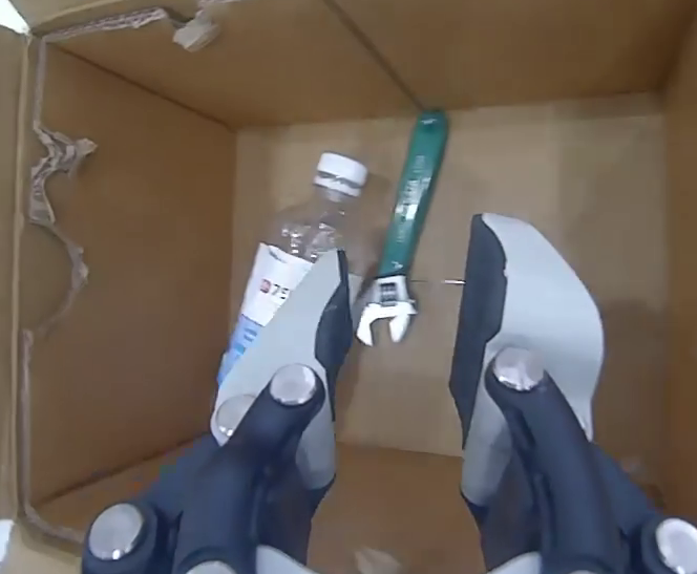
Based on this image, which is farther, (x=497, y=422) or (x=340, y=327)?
(x=340, y=327)

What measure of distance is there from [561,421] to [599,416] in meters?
0.24

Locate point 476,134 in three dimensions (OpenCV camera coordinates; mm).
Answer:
(77, -96, 303)

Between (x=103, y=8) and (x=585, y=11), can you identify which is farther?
(x=103, y=8)

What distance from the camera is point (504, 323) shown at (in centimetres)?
9.4

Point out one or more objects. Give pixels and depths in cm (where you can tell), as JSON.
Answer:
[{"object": "bottle", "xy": [294, 250]}, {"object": "wrench", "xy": [408, 198], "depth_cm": 31.4}]

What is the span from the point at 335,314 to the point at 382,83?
0.665 feet

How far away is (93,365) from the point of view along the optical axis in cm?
29.2

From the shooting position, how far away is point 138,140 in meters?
0.29

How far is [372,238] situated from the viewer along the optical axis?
33.7cm

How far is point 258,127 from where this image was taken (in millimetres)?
362

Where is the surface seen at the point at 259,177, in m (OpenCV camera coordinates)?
(-0.064, -0.079, 0.366)

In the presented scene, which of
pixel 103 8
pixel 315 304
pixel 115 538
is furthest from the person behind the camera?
pixel 103 8

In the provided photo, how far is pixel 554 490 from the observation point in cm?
6.8

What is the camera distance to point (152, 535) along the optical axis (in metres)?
0.07

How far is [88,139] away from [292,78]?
0.353 ft

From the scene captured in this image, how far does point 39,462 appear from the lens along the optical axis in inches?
10.44

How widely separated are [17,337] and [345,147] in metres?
0.21
